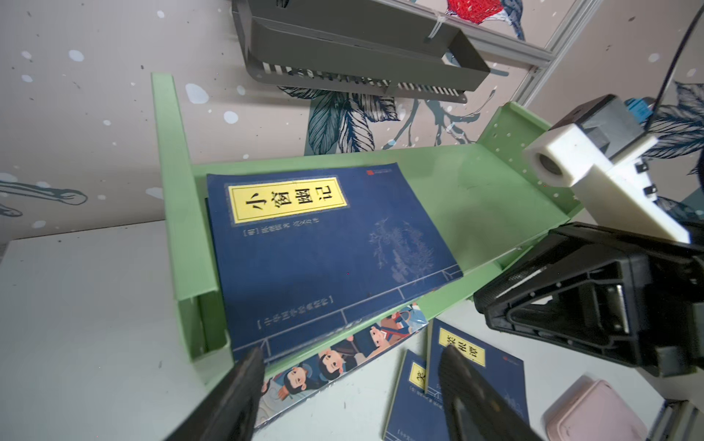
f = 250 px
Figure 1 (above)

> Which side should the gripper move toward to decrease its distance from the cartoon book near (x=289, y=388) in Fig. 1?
left
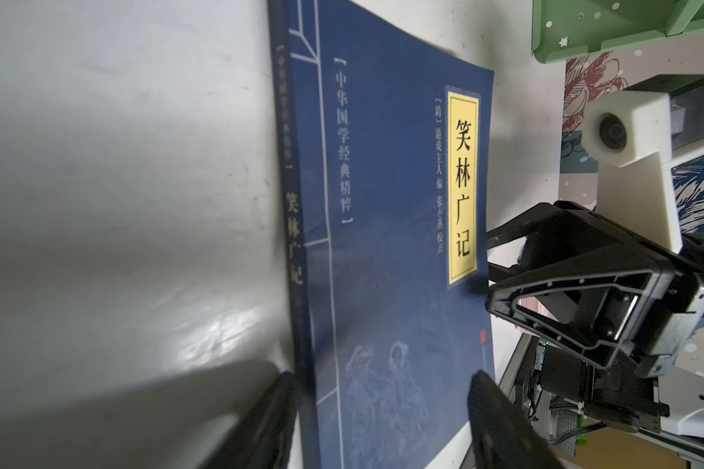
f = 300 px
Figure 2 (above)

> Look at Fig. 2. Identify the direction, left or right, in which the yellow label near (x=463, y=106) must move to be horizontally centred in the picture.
left
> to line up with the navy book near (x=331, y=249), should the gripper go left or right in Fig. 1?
left
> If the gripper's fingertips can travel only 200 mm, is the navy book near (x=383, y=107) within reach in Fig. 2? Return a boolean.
true
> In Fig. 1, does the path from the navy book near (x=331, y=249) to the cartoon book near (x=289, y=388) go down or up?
down
